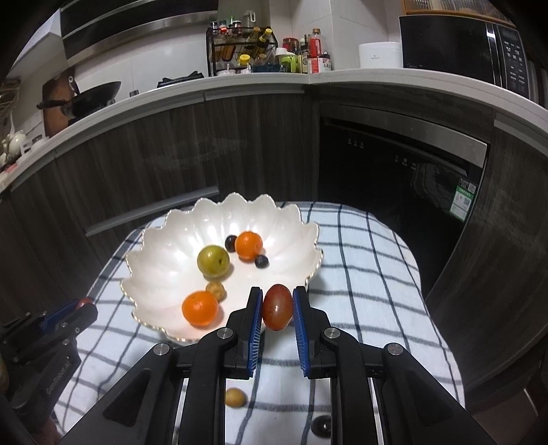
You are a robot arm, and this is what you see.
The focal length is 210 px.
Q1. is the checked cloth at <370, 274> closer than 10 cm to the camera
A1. no

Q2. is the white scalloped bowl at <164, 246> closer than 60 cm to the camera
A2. yes

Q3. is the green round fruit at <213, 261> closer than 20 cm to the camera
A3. no

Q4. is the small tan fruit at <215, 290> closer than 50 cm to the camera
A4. yes

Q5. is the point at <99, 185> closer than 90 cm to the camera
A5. yes

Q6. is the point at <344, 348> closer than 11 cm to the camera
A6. yes

